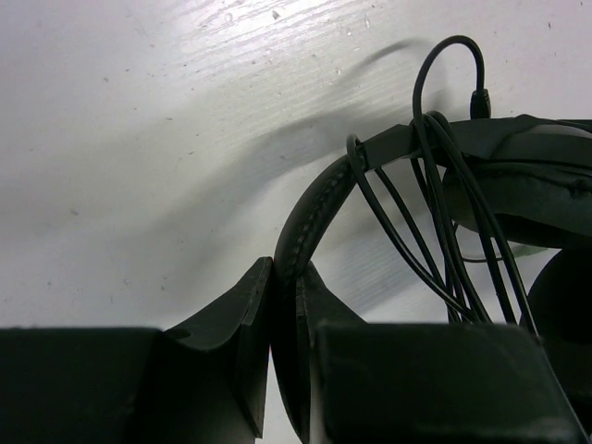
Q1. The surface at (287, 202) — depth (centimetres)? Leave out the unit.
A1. 19.3

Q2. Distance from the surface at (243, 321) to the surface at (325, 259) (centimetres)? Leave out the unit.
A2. 13.9

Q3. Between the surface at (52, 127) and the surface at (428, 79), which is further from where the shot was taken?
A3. surface at (428, 79)

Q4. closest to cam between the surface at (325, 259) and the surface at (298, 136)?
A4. surface at (298, 136)

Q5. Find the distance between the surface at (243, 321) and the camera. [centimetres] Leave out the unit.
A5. 8.3

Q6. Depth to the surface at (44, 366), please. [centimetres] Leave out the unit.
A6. 3.1

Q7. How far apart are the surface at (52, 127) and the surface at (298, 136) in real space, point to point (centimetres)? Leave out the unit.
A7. 10.5

